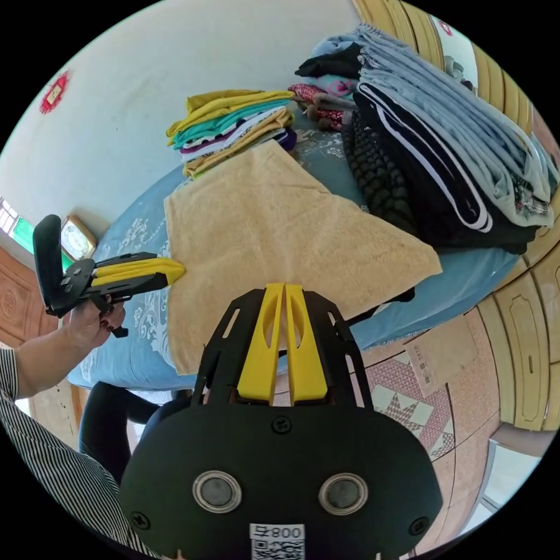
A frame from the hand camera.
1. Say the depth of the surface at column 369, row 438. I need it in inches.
1.4in
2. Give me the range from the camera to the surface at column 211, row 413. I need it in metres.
0.045m
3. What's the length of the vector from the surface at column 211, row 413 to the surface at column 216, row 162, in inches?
25.4in
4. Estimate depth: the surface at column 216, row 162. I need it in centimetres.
48.8cm
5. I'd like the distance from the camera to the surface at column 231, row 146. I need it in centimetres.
46.3cm
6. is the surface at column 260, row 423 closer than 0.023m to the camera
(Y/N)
N
